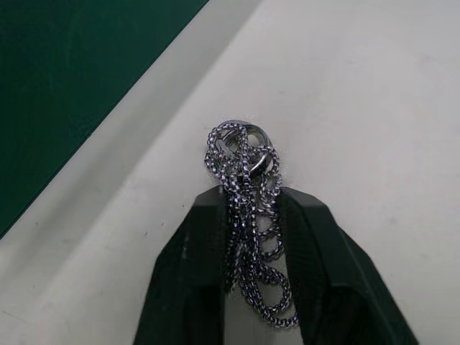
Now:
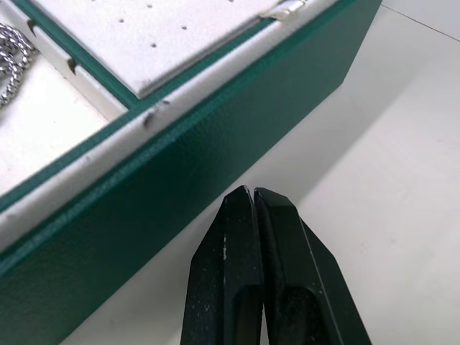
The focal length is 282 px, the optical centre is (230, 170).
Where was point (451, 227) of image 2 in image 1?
[344, 70]
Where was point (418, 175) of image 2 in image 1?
[314, 41]
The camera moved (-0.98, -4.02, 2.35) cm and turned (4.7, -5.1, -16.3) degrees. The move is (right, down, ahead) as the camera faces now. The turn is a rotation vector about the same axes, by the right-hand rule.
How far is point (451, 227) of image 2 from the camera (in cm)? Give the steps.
In image 1: (344, 70)
Lens distortion: too large to triangulate
Depth by eye ~ 10.7 cm
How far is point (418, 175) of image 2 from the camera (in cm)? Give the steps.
In image 1: (314, 41)
Lens distortion: small
Without the rotation = (314, 41) rotated by (-4.7, 5.1, 16.3) degrees = (369, 96)
Parallax in y = 96 - 175 = -79 px
Pixels from centre = 96 - 170 = -74 px
Depth = (focal length * move down - pixels from centre * move ahead) / parallax = (282 * (-4.02) - (-74) * 2.35) / (-79) = (-1133.64 - (-173.9)) / (-79) = -959.74 / (-79) = 12.1 cm
